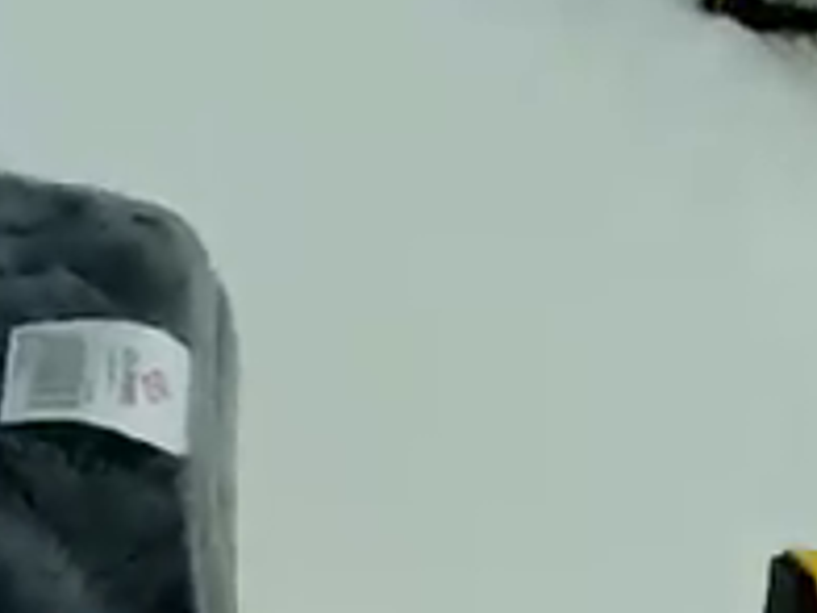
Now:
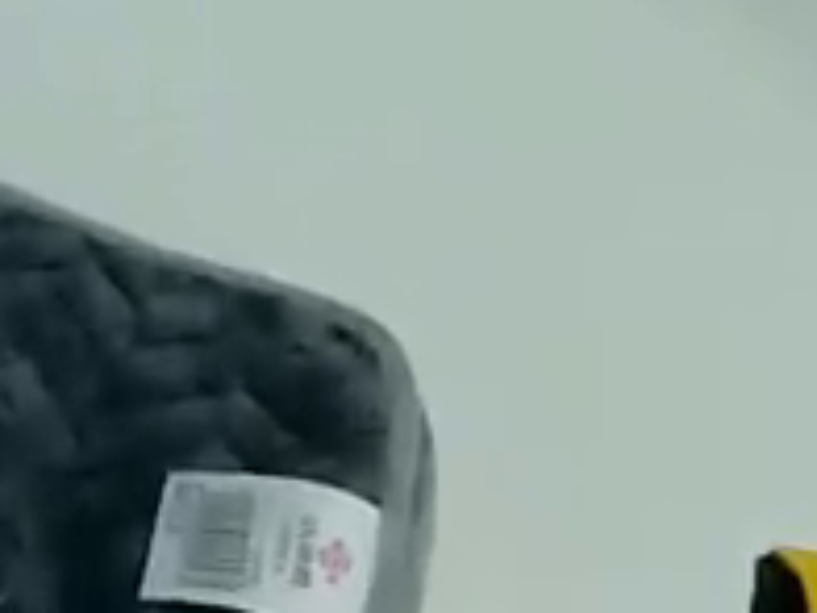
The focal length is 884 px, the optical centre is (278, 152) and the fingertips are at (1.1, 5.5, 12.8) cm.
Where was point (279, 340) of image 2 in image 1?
[89, 225]
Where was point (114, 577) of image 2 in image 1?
out of view
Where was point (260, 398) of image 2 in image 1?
[79, 272]
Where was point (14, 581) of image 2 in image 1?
out of view
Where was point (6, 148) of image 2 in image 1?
out of view
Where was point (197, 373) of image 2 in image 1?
[25, 257]
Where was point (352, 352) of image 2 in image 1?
[150, 230]
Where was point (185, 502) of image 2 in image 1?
[27, 346]
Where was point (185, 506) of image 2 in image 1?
[28, 349]
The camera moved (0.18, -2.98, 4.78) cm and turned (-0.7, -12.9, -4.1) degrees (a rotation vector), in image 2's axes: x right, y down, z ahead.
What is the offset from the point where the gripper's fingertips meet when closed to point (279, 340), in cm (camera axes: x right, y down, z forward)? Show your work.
Match in image 1: (89, 225)
Lens distortion: small
Corrected for the turn = (89, 225) rotated by (0.7, 12.9, 4.1) degrees = (287, 206)
Shift in y = 206 - 340 = -134 px
Pixels from centre = 206 - 152 = 54 px
Depth = (focal length * move down - pixels from centre * move ahead) / shift = (884 * (-2.98) - 54 * 4.78) / (-134) = (-2634.32 - 258.12) / (-134) = -2892.44 / (-134) = 21.6 cm
Right of the camera = (x - centre x) * depth / focal length = (279 - 278) * 21.6 / 884 = 0.0 cm
Down from the camera = (y - centre y) * depth / focal length = (340 - 152) * 21.6 / 884 = 4.6 cm
Offset = (right, down, depth) - fingertips = (0.0, 4.6, 21.6) - (1.1, 5.5, 12.8) = (-1.1, -0.9, 8.8) cm
Between the fingers? no
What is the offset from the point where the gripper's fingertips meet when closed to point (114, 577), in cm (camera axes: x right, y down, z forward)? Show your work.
Match in image 1: out of view, so can't triangulate
Depth by eye ≈ 16.0 cm
Right of the camera ≈ -3.3 cm
Down from the camera ≈ 8.5 cm
Offset = (right, down, depth) - fingertips = (-3.3, 8.5, 16.0) - (1.1, 5.5, 12.8) = (-4.4, 3.0, 3.2) cm
Between the fingers? no
